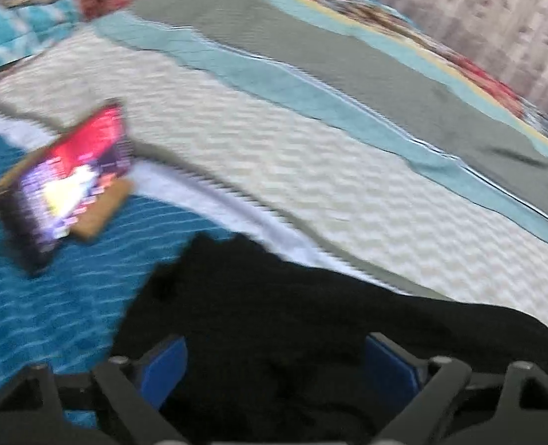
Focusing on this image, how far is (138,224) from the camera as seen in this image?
0.30 meters

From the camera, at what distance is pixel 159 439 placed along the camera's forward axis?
0.06 m

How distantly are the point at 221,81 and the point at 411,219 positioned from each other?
0.36 meters

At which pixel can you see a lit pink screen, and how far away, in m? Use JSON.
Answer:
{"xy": [67, 181], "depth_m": 0.261}

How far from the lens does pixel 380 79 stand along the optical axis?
673 mm

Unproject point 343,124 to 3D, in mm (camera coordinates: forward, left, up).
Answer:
(596, -115, 164)

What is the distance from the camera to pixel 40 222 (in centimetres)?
23.5

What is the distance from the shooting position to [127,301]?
0.24 m

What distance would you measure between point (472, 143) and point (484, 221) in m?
0.20

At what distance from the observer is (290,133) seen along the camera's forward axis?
0.51 meters

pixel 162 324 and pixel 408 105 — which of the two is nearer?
pixel 162 324

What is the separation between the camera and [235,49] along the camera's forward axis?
1.981 feet

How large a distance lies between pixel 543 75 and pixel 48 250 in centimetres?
166.4

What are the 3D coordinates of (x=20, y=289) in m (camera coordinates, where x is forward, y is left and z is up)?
(0.217, 0.182, -0.044)

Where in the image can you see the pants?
(319, 320)

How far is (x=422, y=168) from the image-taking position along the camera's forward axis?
1.947 ft

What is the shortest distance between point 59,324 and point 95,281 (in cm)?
4.3

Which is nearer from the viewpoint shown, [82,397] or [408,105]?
[82,397]

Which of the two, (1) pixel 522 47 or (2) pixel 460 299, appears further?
(1) pixel 522 47
